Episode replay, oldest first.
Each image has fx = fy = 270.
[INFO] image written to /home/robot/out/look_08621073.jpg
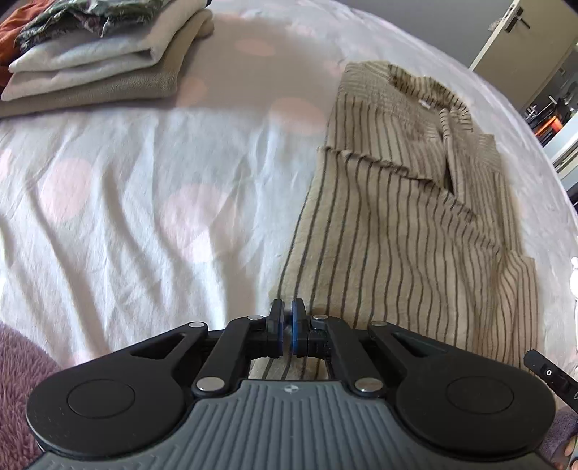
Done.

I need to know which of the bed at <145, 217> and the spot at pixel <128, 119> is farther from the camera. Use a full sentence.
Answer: Given the bed at <145, 217> and the spot at pixel <128, 119>, the farther one from the lens is the spot at pixel <128, 119>.
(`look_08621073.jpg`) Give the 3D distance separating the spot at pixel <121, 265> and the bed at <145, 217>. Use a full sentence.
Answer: The vector from the spot at pixel <121, 265> to the bed at <145, 217> has a length of 0.046 m.
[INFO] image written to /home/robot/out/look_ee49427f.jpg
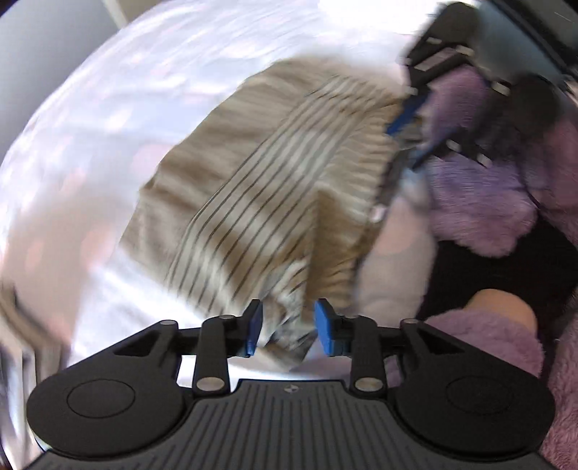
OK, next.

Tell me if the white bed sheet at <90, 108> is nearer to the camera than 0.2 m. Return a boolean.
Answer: false
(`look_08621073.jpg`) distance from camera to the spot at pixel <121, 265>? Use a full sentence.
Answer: The distance from the camera to the spot at pixel <121, 265> is 0.181 m.
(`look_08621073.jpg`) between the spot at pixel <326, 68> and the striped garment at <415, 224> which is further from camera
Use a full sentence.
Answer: Comparing the striped garment at <415, 224> and the spot at pixel <326, 68>, the more distant object is the spot at pixel <326, 68>.
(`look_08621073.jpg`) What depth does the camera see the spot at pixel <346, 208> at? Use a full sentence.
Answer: Relative to the camera, the spot at pixel <346, 208> sits at a depth of 0.212 m.
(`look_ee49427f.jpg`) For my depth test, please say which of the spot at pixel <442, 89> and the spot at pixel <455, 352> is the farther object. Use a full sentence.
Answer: Of the spot at pixel <442, 89> and the spot at pixel <455, 352>, the more distant from the viewpoint is the spot at pixel <442, 89>.
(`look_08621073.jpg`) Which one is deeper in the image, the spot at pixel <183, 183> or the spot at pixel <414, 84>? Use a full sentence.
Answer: Of the spot at pixel <414, 84> and the spot at pixel <183, 183>, the one with the larger depth is the spot at pixel <414, 84>.
